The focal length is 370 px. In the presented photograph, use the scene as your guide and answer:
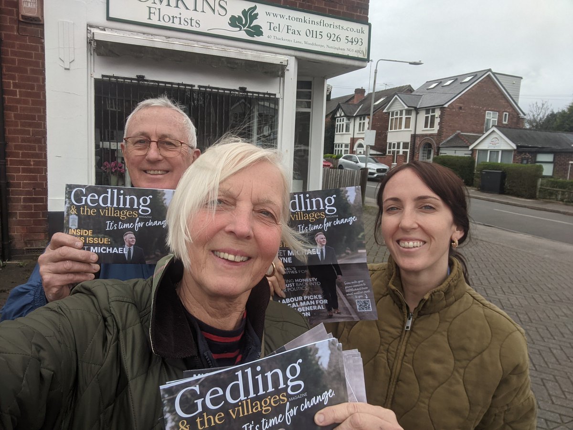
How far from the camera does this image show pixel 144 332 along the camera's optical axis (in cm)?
110

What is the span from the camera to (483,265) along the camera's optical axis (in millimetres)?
8484

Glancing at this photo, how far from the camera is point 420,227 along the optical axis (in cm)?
179

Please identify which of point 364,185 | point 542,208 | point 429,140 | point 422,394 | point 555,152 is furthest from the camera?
point 429,140

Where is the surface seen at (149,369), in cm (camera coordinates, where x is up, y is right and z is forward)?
(-44, -40, 107)

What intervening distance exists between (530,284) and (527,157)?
2640 cm

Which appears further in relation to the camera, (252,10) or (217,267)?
(252,10)

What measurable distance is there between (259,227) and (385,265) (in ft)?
3.78

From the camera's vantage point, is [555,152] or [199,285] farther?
[555,152]

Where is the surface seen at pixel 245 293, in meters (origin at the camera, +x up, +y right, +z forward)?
(-0.28, -0.15, 1.35)

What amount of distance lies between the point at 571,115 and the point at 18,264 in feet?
200

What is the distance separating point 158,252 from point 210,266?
0.56 metres

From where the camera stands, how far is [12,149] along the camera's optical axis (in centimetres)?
534

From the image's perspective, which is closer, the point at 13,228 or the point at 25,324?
the point at 25,324

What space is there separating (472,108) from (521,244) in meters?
32.2

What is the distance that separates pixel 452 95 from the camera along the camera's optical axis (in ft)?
125

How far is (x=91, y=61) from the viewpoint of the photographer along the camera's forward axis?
5.42 meters

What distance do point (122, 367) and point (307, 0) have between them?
6.96 meters

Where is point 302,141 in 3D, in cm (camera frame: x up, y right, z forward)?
(162, 34, 824)

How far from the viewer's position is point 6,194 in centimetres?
541

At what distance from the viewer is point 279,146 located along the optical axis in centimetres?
676

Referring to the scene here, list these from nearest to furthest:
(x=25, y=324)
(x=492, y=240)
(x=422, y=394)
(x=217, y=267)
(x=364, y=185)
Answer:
(x=25, y=324), (x=217, y=267), (x=422, y=394), (x=492, y=240), (x=364, y=185)

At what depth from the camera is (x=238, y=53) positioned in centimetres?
595
